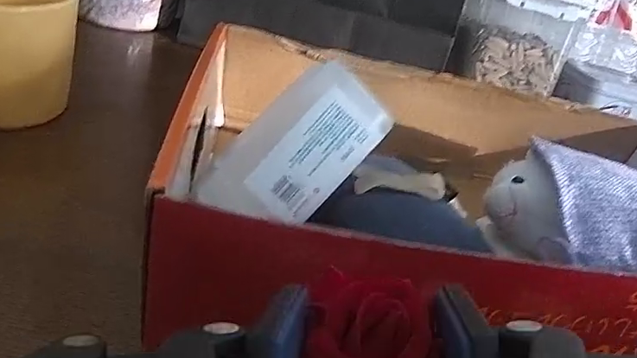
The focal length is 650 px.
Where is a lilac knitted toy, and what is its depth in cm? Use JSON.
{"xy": [621, 213], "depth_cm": 30.0}
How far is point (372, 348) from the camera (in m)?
0.137
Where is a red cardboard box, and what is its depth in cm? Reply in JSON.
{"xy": [538, 294], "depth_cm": 22.5}
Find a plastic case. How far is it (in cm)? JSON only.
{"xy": [310, 143], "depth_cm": 26.1}
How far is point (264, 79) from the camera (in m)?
0.416
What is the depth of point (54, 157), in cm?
33.6
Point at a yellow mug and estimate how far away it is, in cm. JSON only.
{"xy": [3, 61], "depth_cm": 32.3}
